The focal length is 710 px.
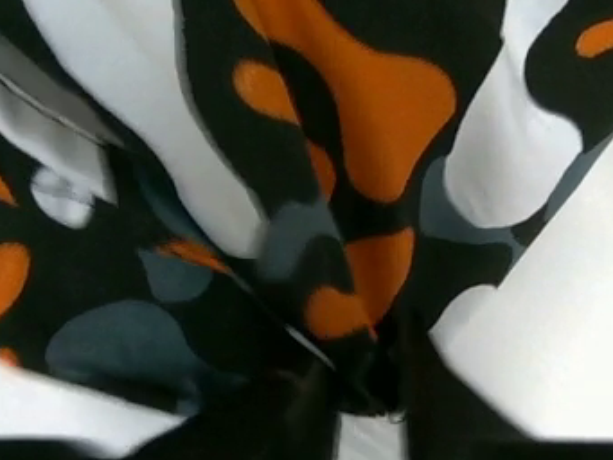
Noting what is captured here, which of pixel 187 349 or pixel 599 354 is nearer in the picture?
pixel 187 349

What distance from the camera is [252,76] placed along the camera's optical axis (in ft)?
0.424

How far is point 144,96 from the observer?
0.127 metres

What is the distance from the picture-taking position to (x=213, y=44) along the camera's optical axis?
127 millimetres

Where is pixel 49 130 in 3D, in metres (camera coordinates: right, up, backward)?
(-0.043, 0.017, -0.128)

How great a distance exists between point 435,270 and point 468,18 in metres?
0.051

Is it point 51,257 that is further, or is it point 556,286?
point 556,286

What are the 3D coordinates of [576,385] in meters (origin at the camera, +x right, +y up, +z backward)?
(0.068, -0.039, -0.171)

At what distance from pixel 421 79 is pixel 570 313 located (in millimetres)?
70

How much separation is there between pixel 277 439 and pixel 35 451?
0.048 metres

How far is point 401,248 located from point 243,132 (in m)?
0.039

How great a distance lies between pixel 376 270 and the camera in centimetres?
14.1

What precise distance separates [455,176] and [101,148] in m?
0.067

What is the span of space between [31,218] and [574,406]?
0.131 metres

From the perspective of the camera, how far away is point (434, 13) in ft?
0.436

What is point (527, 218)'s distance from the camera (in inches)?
5.97

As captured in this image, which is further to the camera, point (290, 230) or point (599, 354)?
point (599, 354)

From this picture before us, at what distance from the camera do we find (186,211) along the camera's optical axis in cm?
13.4

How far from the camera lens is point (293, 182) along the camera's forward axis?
0.442 feet

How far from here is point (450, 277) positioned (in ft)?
0.494

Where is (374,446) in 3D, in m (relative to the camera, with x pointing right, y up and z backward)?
(0.016, -0.050, -0.163)
